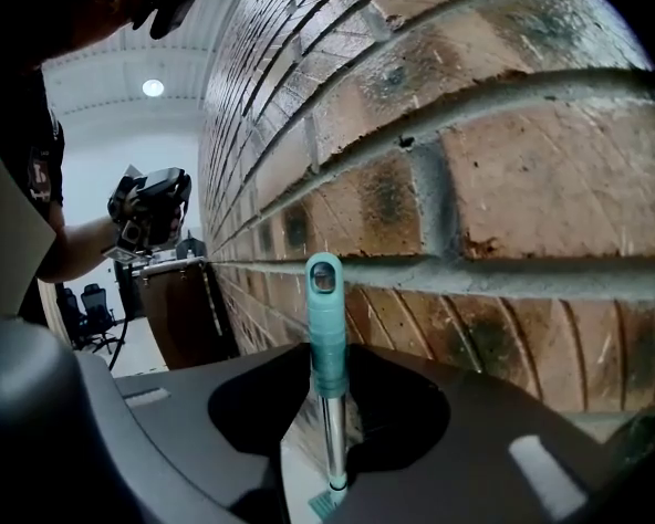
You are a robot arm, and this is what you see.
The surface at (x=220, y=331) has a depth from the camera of 1.09 meters.
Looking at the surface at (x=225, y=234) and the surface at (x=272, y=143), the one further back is the surface at (x=225, y=234).
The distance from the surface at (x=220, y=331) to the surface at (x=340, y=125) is 1.42 meters.
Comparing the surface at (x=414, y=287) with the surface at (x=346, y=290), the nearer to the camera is the surface at (x=414, y=287).
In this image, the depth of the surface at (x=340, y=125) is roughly 0.08 meters.
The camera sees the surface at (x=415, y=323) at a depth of 0.07 meters.
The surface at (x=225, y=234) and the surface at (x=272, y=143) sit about 0.37 meters from each other.
